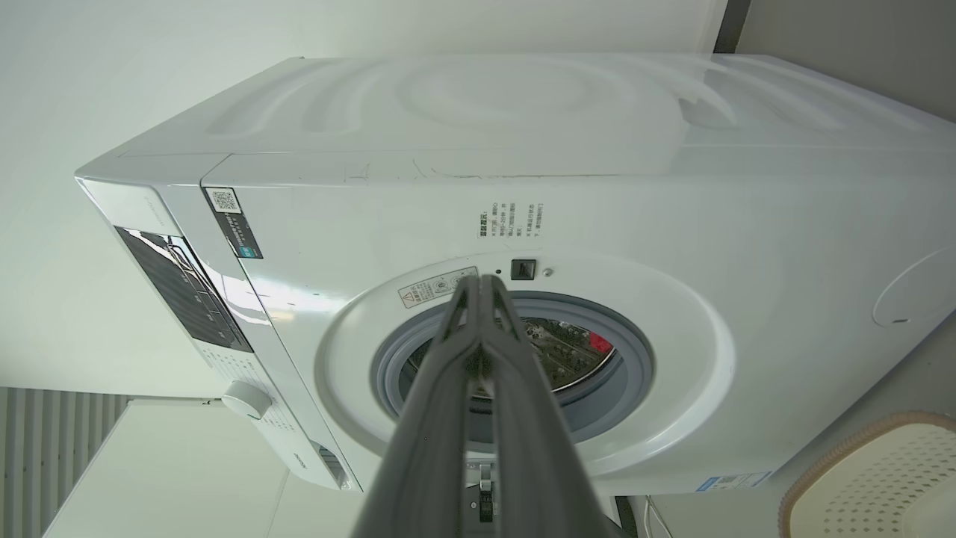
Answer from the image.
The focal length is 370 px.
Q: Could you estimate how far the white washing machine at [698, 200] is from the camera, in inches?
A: 10.5in
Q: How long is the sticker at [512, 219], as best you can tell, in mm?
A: 48mm
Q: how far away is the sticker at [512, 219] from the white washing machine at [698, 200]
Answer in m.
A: 0.137m
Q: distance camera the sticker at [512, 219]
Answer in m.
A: 0.277m
